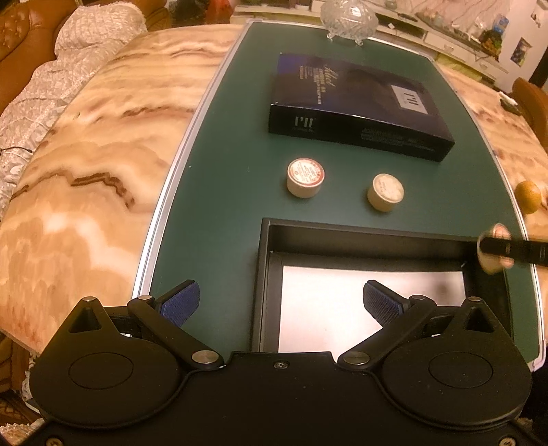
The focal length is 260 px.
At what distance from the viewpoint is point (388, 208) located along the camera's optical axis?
0.902 feet

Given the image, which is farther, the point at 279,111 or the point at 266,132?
the point at 266,132

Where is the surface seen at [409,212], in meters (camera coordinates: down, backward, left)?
(-0.011, -0.288, -0.161)

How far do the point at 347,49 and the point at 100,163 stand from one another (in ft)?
1.88

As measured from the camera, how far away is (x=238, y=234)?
0.26m

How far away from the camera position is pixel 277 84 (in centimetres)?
31.1

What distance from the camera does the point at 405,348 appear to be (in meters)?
0.06

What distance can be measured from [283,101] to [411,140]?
0.18 m

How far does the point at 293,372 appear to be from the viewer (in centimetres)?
5.6

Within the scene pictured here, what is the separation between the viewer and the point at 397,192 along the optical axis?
0.27 meters

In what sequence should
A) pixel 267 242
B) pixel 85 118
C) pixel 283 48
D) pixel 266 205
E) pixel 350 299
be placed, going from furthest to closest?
pixel 283 48 → pixel 85 118 → pixel 266 205 → pixel 350 299 → pixel 267 242

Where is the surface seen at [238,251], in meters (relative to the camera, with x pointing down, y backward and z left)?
(0.031, -0.248, 0.040)

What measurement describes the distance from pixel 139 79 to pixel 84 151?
0.20 metres

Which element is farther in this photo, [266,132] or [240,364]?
[266,132]

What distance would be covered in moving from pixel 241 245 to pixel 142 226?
0.12 m

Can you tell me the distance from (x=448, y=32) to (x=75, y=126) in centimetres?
234.2

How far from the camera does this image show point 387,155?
0.33 m

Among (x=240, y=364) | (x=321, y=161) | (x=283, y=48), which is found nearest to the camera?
(x=240, y=364)

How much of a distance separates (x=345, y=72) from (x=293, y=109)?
0.470ft

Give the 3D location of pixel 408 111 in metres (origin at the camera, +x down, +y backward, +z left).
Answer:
(-0.158, -0.315, -0.186)

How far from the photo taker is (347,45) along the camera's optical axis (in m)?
0.52

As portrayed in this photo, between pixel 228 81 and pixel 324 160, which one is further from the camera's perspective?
pixel 228 81

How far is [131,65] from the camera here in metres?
0.45
